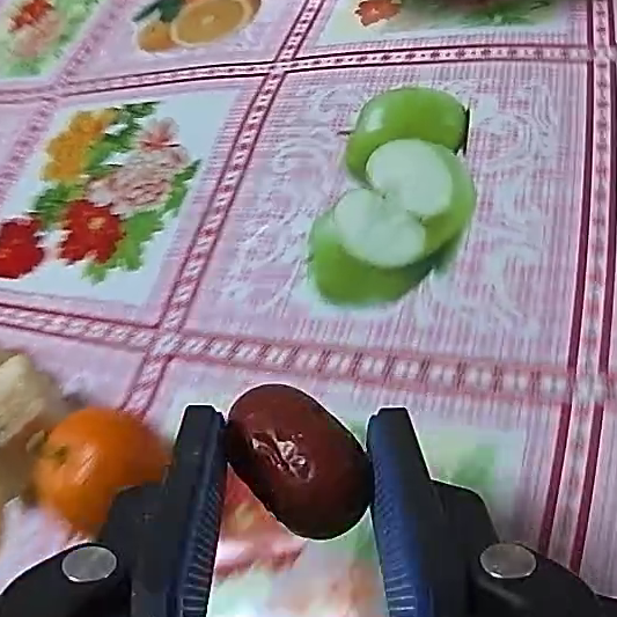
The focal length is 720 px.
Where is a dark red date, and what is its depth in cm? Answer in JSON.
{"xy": [296, 476], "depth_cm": 11.4}
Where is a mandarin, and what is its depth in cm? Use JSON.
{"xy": [98, 467], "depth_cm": 16.0}
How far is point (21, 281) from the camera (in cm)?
25.8
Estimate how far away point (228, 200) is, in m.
0.243
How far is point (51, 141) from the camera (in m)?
0.309
